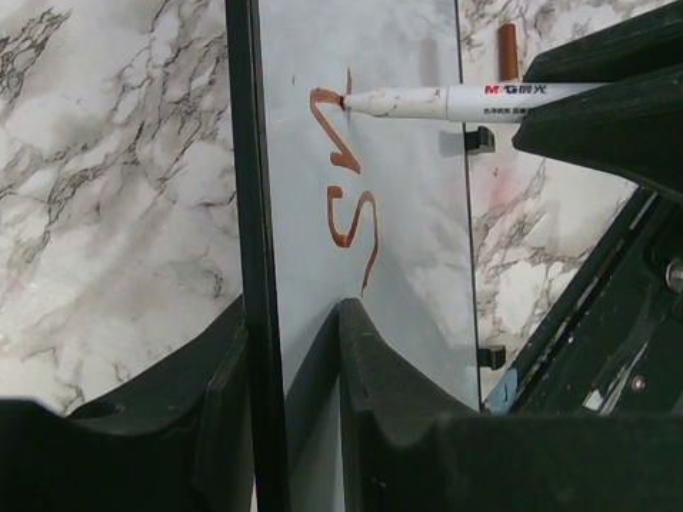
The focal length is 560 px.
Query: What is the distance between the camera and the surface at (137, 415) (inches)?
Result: 2.8
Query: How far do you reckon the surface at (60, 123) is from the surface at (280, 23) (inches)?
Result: 9.5
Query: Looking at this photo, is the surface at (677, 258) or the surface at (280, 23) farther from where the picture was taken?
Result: surface at (677, 258)
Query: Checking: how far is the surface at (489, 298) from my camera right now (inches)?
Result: 16.4
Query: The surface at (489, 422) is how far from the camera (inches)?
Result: 1.3
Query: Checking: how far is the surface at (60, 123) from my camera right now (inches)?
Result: 12.2
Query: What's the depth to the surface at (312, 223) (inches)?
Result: 5.2
